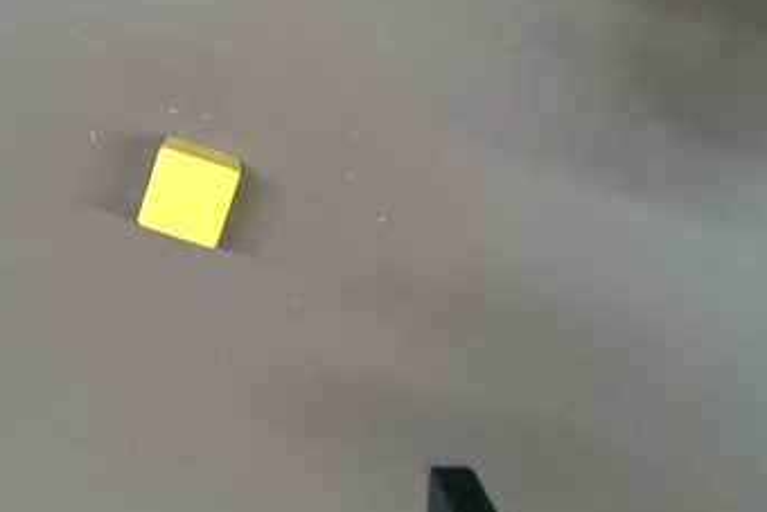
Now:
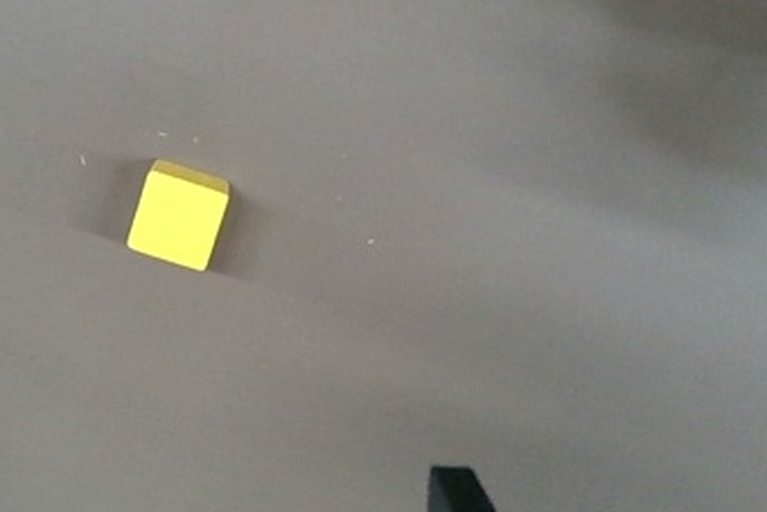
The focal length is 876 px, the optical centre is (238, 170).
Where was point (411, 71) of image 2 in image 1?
[425, 48]
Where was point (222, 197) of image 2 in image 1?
[233, 174]
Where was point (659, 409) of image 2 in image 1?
[671, 391]
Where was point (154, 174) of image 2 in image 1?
[165, 151]
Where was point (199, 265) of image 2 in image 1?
[210, 242]
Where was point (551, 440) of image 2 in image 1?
[562, 422]
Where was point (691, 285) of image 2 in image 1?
[704, 266]
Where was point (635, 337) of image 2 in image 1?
[647, 318]
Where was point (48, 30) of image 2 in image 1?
[57, 4]
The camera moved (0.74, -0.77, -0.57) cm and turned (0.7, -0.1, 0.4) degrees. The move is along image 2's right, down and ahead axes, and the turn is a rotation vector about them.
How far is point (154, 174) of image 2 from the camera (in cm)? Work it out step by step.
In image 1: (165, 151)
Lens distortion: small
With the camera's turn undone = (165, 151) rotated by (-0.7, 0.1, -0.4) degrees = (166, 162)
Parallax in x = 166 - 154 = 12 px
Pixels from centre = 166 - 238 = -72 px
Depth = (focal length × move right - pixels from centre × move ahead) / parallax = (876 × 0.74 - (-72) × (-0.57)) / 12 = (648.24 - 41.04) / 12 = 607.2 / 12 = 50.6 cm
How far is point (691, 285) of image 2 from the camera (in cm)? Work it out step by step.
In image 1: (704, 266)
Lens distortion: small
With the camera's turn undone = (704, 266) rotated by (-0.7, 0.1, -0.4) degrees = (707, 274)
Parallax in x = 707 - 691 = 16 px
Pixels from centre = 707 - 238 = 469 px
Depth = (focal length × move right - pixels from centre × move ahead) / parallax = (876 × 0.74 - 469 × (-0.57)) / 16 = (648.24 - (-267.33)) / 16 = 915.57 / 16 = 57.2 cm
